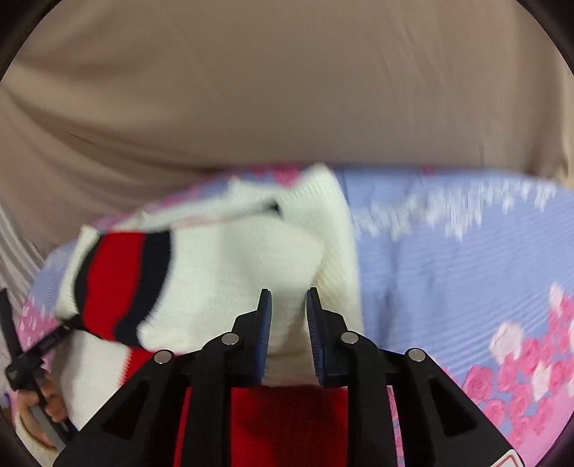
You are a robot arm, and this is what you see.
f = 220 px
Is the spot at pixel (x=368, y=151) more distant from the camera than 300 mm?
No

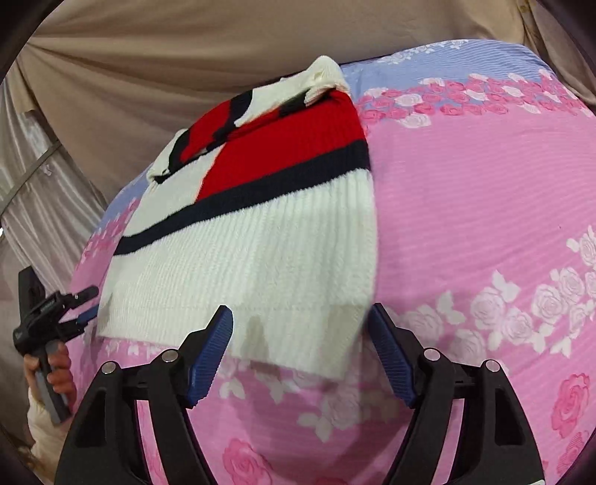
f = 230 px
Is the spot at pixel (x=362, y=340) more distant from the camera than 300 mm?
No

